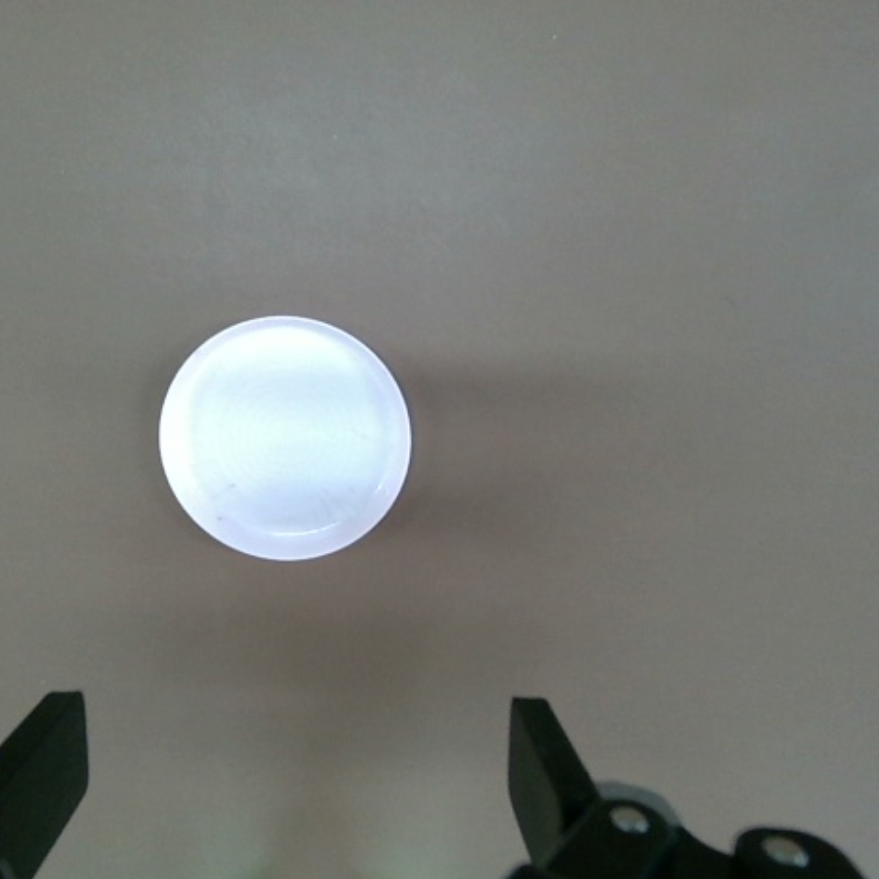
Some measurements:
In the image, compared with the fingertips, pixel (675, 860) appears lower.
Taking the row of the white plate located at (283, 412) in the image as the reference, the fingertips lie below it.
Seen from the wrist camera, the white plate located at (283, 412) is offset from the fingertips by 0.037 meters to the left.
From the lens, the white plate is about 0.540 meters away.
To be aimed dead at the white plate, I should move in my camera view up.
